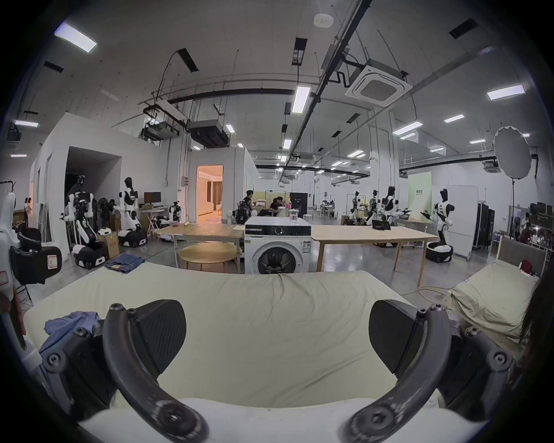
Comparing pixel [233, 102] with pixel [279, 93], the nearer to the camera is pixel [279, 93].
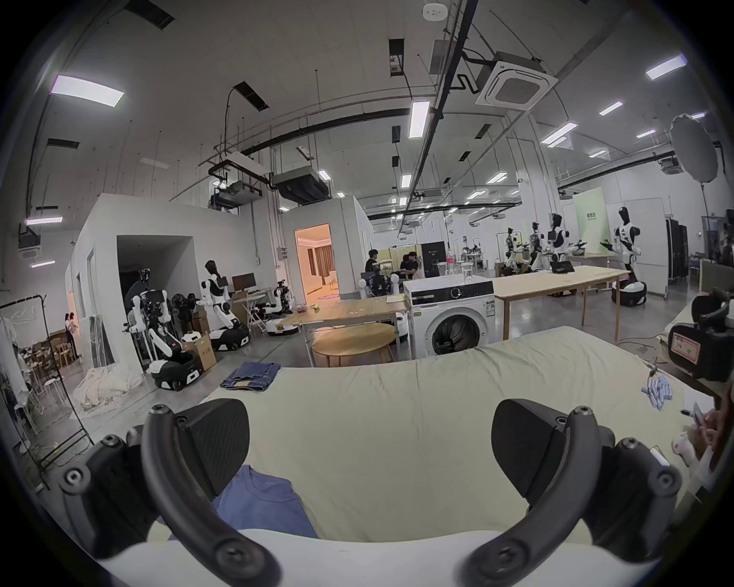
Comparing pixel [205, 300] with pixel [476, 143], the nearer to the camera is pixel [205, 300].
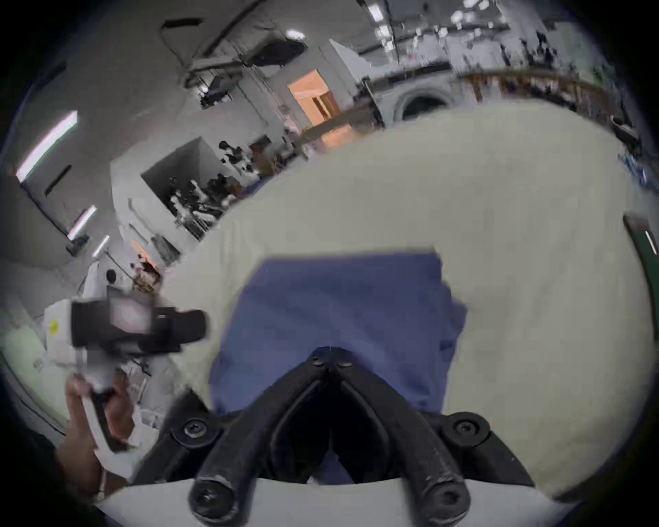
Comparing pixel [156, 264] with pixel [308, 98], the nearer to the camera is pixel [156, 264].
